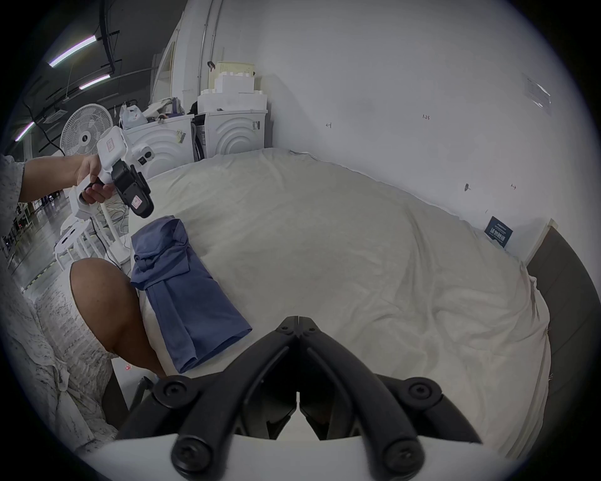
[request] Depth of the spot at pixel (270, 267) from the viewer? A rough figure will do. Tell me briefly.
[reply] The camera is 14 in from the spot at pixel (270, 267).
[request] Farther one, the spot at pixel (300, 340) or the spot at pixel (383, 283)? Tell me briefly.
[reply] The spot at pixel (383, 283), I'd say.
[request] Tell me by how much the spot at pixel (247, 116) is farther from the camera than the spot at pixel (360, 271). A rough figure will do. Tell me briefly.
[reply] Around 32 in, I think.
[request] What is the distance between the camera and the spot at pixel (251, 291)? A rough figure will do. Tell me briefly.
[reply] About 12 in.
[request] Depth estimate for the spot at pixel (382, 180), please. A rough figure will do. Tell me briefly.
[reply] 40 in or so.
